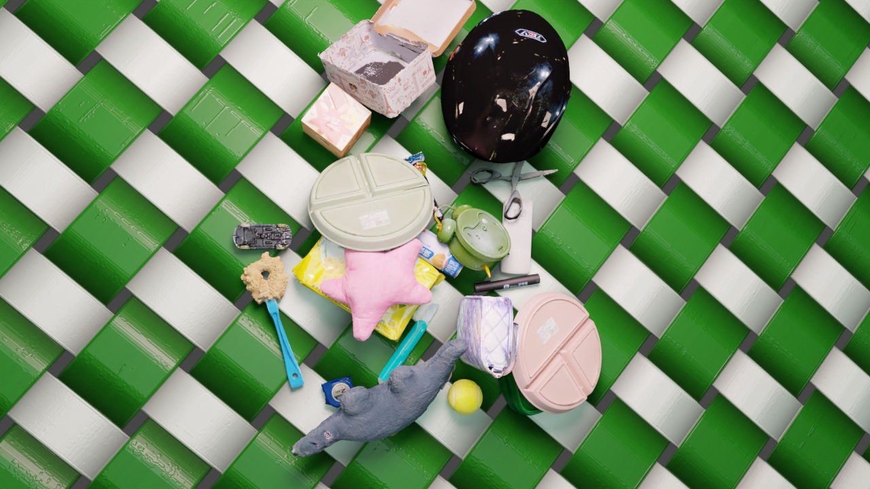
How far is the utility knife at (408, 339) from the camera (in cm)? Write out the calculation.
Edge pixels: (433, 302), (383, 381)
Physical size parallel to the image plane ≈ 17.7 cm
Apparent size = √((433 − 383)² + (381 − 302)²) = 93 px
Focal length ≈ 620 px
Distance from the camera = focal length × physical size / apparent size = 620 × 17.7 / 93 = 118.0 cm
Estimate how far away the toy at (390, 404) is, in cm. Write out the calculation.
Edge pixels: (291, 447), (453, 370)
Physical size parallel to the image plane ≈ 31.9 cm
Apparent size = √((453 − 291)² + (447 − 370)²) = 179 px
Distance from the camera = focal length × physical size / apparent size = 620 × 31.9 / 179 = 110.5 cm
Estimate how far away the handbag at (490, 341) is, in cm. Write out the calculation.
Edge pixels: (497, 296), (497, 378)
Physical size parallel to the image plane ≈ 14.6 cm
Apparent size = 378 − 296 = 82 px
Distance from the camera = focal length × physical size / apparent size = 620 × 14.6 / 82 = 110.4 cm
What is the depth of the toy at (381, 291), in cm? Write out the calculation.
Edge pixels: (328, 296), (420, 241)
Physical size parallel to the image plane ≈ 18.8 cm
Apparent size = √((420 − 328)² + (296 − 241)²) = 107 px
Distance from the camera = focal length × physical size / apparent size = 620 × 18.8 / 107 = 108.9 cm
